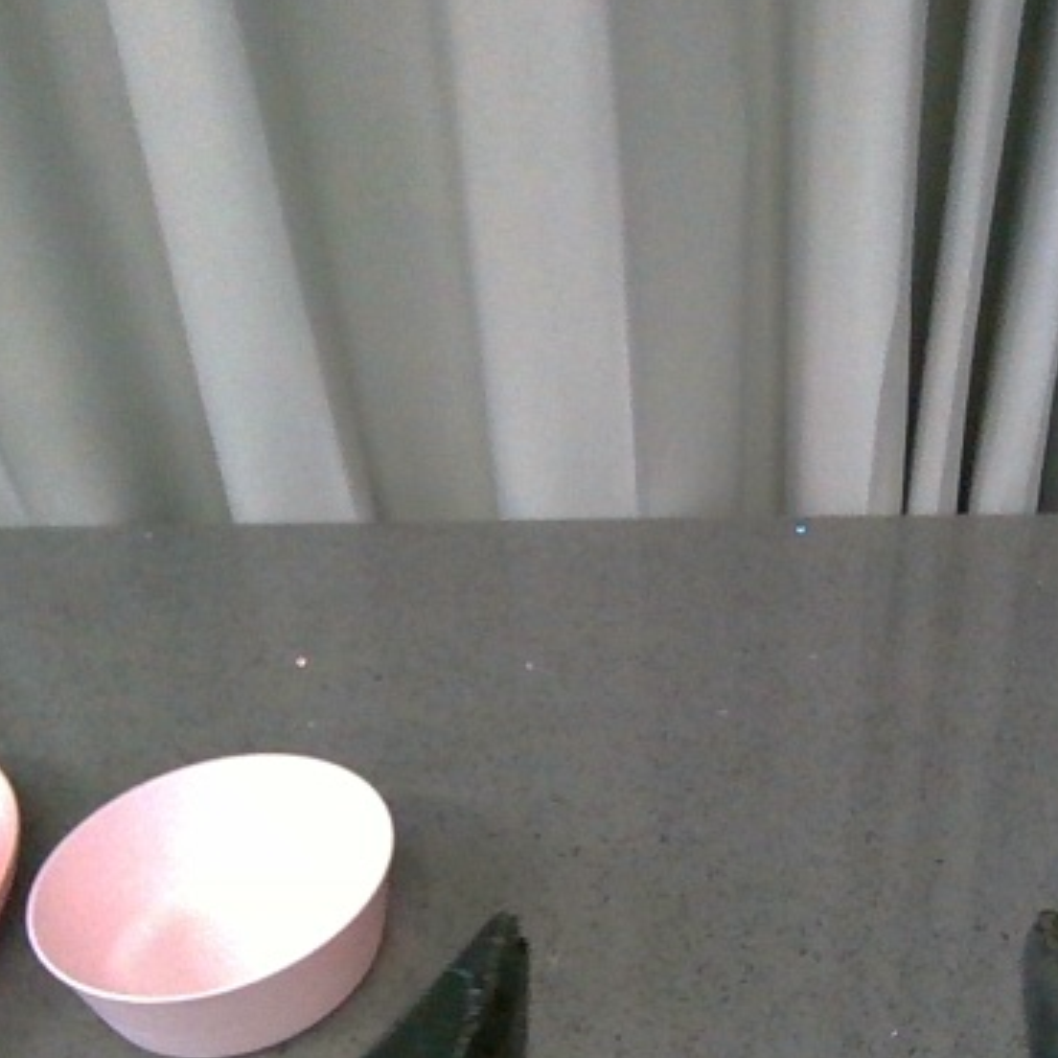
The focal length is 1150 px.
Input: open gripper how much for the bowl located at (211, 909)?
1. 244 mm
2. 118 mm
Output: 2. 118 mm
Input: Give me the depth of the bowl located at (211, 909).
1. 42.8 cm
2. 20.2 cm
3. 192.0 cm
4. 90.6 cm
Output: 1. 42.8 cm
